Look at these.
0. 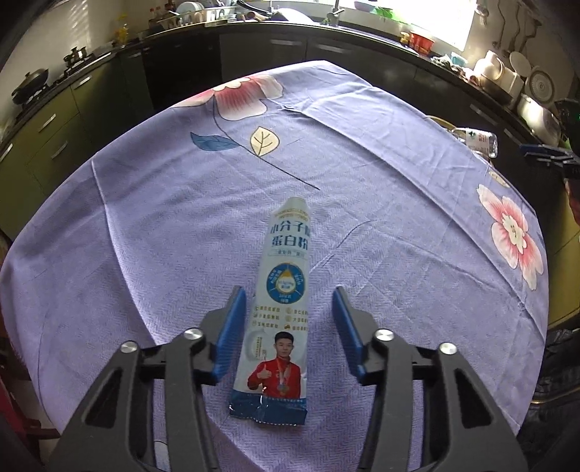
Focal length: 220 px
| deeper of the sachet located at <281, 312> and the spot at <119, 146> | The spot at <119, 146>. |
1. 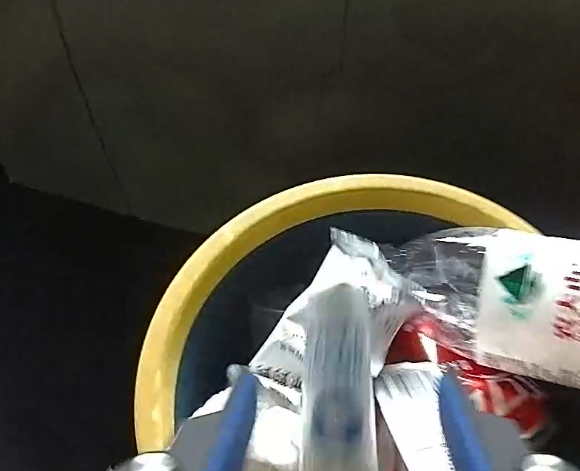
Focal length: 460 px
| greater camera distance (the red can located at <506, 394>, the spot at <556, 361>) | The red can located at <506, 394>. |
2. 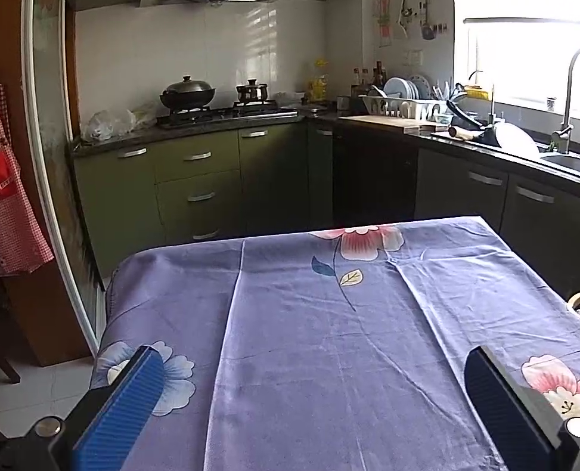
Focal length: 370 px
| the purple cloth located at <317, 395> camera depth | 33.1 cm. |
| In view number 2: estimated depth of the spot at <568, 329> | 36.7 cm. |
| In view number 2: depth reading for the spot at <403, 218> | 144.9 cm. |
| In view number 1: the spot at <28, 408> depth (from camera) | 77.6 cm. |
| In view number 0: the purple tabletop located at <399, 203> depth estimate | 17.8 cm. |
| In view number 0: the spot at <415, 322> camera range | 12.4 cm. |
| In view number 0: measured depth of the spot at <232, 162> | 18.8 cm. |
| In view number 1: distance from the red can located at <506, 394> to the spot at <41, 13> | 69.9 cm. |
